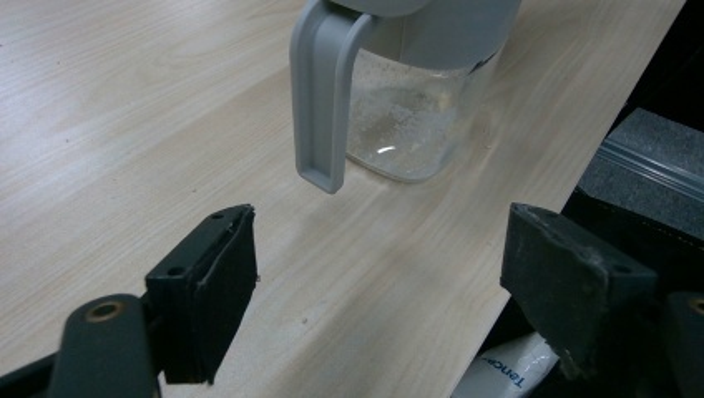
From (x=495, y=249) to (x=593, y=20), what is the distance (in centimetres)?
26.3

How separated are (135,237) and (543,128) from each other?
23.2 centimetres

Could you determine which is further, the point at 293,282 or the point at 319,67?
the point at 293,282

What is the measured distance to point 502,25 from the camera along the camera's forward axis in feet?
0.437

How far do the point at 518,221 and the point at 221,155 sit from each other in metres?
0.157

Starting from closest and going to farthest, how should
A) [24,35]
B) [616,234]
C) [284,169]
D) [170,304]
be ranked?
[170,304] < [284,169] < [24,35] < [616,234]

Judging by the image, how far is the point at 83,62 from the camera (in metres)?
0.244

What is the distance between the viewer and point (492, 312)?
0.149 m

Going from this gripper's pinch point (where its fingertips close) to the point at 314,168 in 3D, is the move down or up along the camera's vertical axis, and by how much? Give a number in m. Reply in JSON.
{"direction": "up", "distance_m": 0.019}

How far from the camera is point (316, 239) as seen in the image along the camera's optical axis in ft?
0.548

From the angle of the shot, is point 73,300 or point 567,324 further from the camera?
point 73,300

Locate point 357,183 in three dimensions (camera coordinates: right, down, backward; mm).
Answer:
(4, -8, -188)

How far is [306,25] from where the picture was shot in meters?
0.114

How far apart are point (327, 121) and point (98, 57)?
0.215 meters

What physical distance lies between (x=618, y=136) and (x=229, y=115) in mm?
1311

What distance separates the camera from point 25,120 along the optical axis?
0.680ft

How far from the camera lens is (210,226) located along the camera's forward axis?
84 millimetres

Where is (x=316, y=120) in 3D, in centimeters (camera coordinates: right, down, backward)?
(-1.3, -2.9, -13.5)

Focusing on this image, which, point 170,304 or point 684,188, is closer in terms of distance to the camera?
point 170,304

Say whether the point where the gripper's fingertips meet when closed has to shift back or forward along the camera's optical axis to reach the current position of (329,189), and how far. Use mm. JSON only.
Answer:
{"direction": "forward", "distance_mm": 39}

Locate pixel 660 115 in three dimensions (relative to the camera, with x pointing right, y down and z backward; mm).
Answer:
(954, -256, -1097)

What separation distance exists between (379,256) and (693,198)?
127.1 cm

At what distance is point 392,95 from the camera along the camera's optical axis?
0.148 metres

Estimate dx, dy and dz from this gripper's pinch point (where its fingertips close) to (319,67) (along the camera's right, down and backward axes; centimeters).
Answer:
(-2.1, -5.0, -0.7)

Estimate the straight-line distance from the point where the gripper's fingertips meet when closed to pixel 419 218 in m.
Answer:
0.068

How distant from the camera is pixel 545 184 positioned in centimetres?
19.2

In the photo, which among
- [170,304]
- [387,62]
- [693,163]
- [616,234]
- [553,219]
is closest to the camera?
[170,304]
